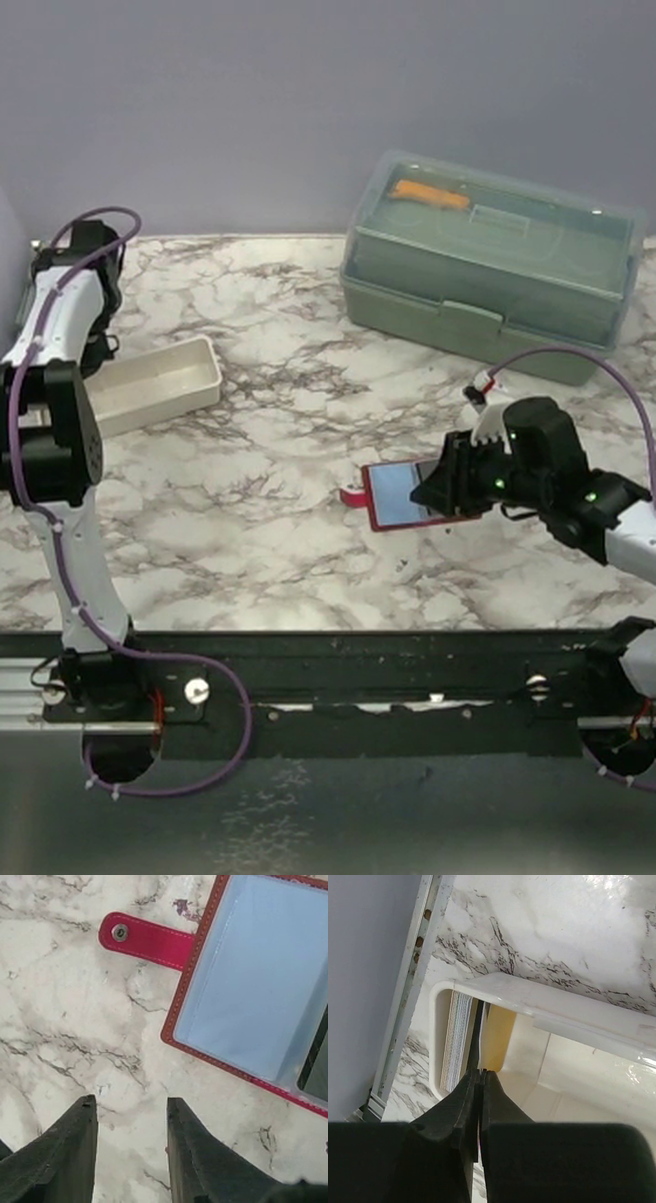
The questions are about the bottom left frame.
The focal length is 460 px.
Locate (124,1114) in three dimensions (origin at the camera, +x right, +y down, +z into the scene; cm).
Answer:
(-2.4, 4.7, 28.4)

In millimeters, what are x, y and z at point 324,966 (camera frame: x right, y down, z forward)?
(74, -33, 214)

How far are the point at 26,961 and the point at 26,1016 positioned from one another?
0.129ft

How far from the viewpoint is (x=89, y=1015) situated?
0.976ft

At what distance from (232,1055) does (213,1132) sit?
0.153ft

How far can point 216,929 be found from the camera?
23.9cm

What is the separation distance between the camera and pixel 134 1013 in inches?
11.01

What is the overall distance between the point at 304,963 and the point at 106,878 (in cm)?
14.1

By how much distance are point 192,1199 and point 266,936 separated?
17.9 centimetres

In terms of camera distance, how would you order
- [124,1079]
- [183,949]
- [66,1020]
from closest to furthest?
1. [183,949]
2. [124,1079]
3. [66,1020]

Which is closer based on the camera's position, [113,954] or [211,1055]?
[211,1055]

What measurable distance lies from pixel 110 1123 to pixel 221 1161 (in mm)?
205

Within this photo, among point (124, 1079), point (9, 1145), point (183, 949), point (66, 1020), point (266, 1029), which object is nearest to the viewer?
point (266, 1029)

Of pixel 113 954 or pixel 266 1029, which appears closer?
pixel 266 1029

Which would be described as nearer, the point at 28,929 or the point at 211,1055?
the point at 211,1055

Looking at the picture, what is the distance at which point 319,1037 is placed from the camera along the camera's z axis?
0.213 meters

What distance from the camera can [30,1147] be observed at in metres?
0.100

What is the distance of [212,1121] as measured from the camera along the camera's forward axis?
0.254 metres

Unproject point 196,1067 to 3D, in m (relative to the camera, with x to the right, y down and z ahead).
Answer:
(0.018, 0.016, 0.259)

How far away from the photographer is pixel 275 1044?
0.226 metres

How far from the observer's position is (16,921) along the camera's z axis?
0.331m

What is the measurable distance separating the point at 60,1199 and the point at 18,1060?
261 mm

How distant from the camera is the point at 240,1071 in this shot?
24.1 cm
